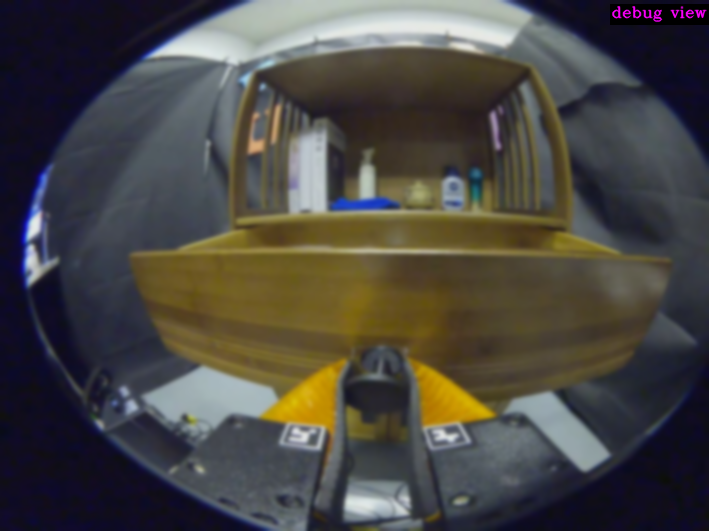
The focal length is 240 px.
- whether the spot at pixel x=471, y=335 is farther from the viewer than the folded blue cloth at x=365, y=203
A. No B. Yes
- A. No
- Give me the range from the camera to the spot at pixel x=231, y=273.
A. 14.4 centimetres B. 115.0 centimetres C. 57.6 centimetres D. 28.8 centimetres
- A. 14.4 centimetres
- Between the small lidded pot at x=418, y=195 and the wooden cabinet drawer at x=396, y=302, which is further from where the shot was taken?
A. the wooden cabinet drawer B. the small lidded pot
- B. the small lidded pot
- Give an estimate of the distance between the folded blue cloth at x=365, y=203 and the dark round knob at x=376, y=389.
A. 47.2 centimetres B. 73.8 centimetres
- A. 47.2 centimetres
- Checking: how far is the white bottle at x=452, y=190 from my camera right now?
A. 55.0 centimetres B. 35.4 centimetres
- A. 55.0 centimetres
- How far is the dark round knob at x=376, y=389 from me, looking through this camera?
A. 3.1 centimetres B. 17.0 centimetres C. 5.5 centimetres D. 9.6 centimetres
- D. 9.6 centimetres
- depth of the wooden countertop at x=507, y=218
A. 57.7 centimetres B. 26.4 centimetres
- B. 26.4 centimetres
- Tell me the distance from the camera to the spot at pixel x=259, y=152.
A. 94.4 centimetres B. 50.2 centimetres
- A. 94.4 centimetres
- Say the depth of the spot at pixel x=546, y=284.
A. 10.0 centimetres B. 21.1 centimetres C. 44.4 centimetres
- A. 10.0 centimetres
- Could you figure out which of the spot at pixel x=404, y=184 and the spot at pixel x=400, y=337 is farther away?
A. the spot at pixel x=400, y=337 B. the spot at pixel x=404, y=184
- B. the spot at pixel x=404, y=184
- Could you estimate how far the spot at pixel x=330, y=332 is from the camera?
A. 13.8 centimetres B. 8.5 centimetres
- A. 13.8 centimetres
